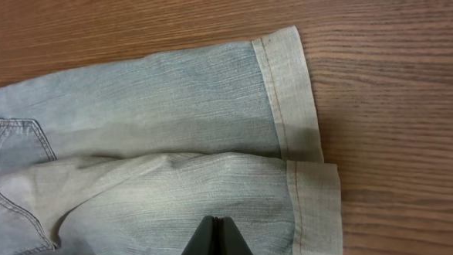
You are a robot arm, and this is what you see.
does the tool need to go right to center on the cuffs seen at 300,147 Yes.
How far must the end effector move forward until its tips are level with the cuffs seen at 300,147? 116 mm forward.
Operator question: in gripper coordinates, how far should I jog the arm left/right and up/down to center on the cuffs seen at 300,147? 69 mm right and 23 mm down.
